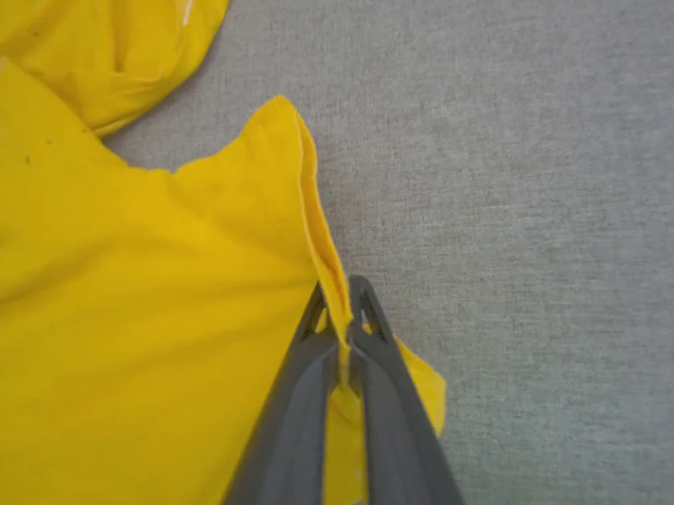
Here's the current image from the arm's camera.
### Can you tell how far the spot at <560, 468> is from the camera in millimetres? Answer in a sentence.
That's 102 millimetres.

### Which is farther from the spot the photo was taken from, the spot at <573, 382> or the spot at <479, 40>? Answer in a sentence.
It's the spot at <479, 40>.

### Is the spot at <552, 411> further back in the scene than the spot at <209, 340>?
No

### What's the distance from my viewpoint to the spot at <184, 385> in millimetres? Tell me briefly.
128 millimetres from the camera.

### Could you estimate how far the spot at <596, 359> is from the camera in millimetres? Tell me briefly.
Somewhere near 105 millimetres.

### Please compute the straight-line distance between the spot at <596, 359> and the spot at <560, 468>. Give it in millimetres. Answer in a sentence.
They're about 31 millimetres apart.

